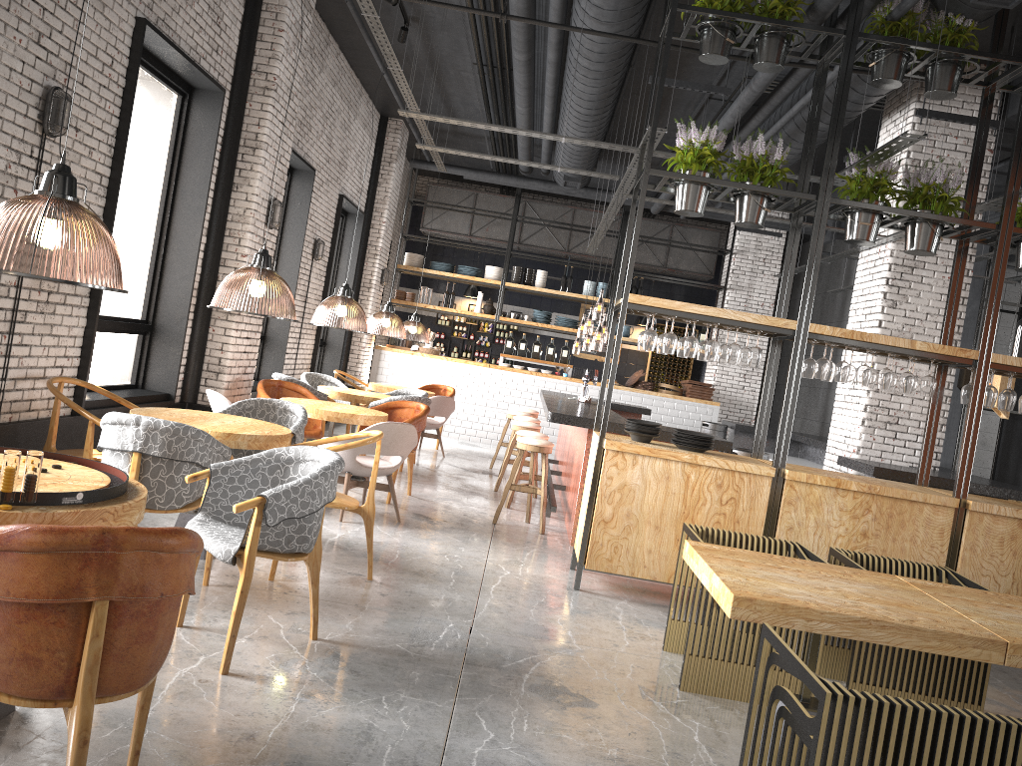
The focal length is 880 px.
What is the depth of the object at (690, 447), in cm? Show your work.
Edges: (673, 444), (711, 446)
Real size ≈ 26.7 cm
Size in pixels = sqrt((711 - 673)^2 + (446 - 444)^2) = 38 px
Depth = focal length * real size / size in pixels = 880 * 26.7 / 38 = 618.3 cm
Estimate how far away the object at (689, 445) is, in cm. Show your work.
Edges: (673, 444), (712, 447)
Real size ≈ 27.6 cm
Size in pixels = sqrt((712 - 673)^2 + (447 - 444)^2) = 39 px
Depth = focal length * real size / size in pixels = 880 * 27.6 / 39 = 622.8 cm
